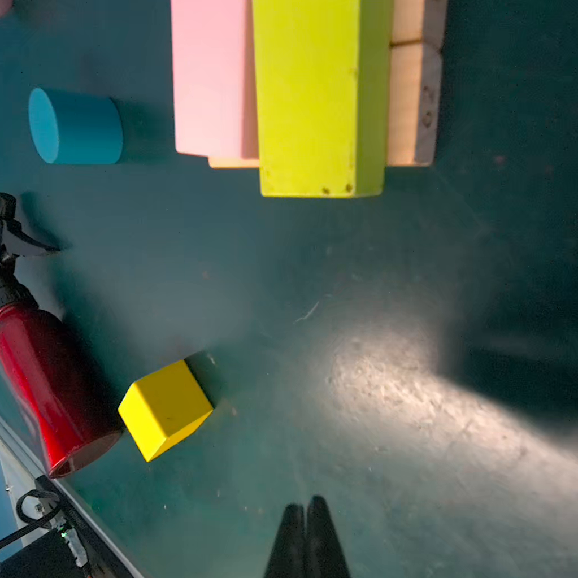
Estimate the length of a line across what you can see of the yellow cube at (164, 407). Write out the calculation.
True size: about 3.9 cm
Edges: (129, 430), (199, 386)
Size in the image = sqrt((199 - 129)^2 + (430 - 386)^2) = 83 px
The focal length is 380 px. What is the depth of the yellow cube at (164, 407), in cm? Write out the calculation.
Distance from the camera = focal length * true size / size in the image = 380 * 3.9 / 83 = 17.9 cm
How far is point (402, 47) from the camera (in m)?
0.09
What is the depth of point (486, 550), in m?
0.12
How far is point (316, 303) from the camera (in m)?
0.14
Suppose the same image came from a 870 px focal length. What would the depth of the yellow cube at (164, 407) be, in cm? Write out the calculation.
Distance from the camera = focal length * true size / size in the image = 870 * 3.9 / 83 = 40.9 cm
